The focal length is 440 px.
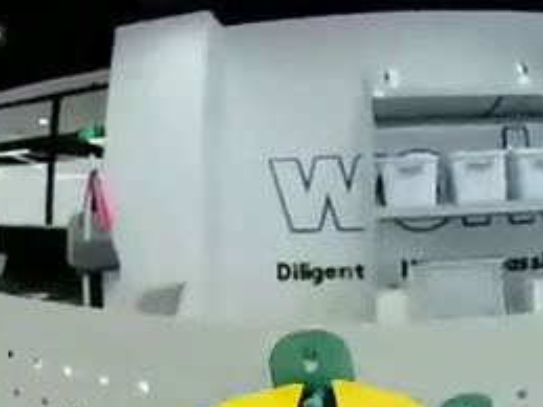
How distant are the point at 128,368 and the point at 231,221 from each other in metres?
2.541

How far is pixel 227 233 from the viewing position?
274.5 centimetres

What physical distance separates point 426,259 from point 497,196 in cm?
68.8

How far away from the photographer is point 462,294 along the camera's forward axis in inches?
73.37

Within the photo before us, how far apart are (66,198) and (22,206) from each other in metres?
0.604

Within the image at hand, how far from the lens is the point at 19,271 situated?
3.295 m

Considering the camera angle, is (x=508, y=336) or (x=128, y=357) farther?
(x=128, y=357)

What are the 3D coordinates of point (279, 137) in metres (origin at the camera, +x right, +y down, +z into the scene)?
(0.050, -0.406, 2.716)

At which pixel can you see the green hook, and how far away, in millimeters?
(311, 359), 127 millimeters

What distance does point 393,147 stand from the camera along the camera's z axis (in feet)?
8.410

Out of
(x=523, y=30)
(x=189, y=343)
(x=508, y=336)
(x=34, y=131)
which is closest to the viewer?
(x=508, y=336)

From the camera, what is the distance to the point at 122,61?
2729mm

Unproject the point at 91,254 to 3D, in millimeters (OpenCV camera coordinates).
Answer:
(-1088, 316, 2510)

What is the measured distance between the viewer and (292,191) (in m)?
2.673

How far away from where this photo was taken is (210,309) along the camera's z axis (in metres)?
2.588

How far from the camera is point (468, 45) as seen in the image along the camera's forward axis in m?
2.502

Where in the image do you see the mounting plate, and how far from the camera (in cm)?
[59, 397], 22.1 cm

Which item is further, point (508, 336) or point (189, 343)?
point (189, 343)

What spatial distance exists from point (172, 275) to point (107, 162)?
832mm
